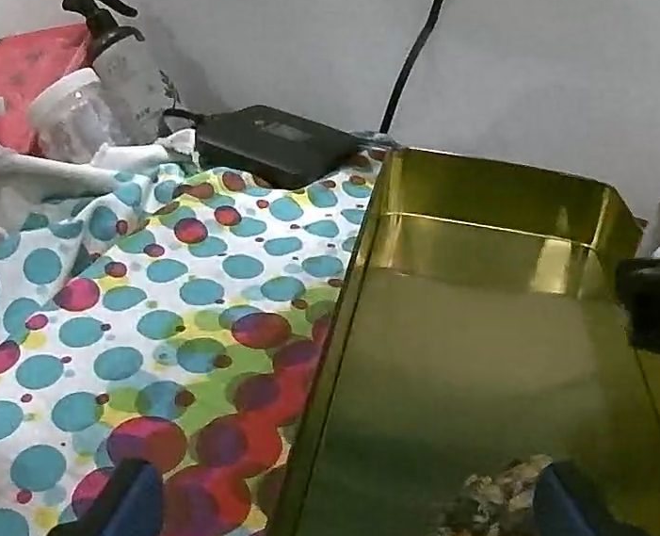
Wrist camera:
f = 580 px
Where along the depth axis is the spray bottle at 122,60, counting from the camera, in cm? 47.9 centimetres
how much further is point 185,106 than point 490,205 from the cam
Report lengths in cm. 17.6 centimetres
Now determine: the black box at 273,140 or point 622,427, which is farther from the camera? the black box at 273,140
Find the distance between point 201,119 and the camera. Report lengths in cm. 49.4 centimetres
Can you tell how far point 75,462 is from the camera, in cm? 20.7 centimetres
Let me know the depth of point 241,69. Report lengths in cm. 52.2 centimetres
Checking: how far is the black box at 273,140 from the spray bottle at 122,60, in cm? 16.9 centimetres
